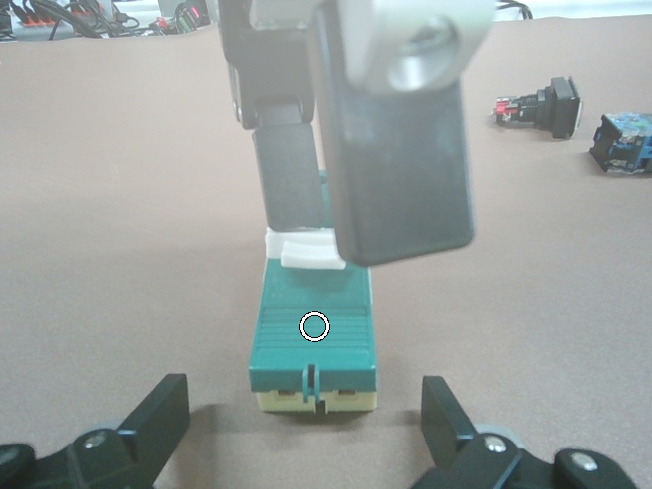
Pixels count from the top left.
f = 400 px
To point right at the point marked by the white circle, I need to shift 0 centimeters to the right and 4 centimeters up.
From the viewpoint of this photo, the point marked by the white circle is 14 centimeters away.
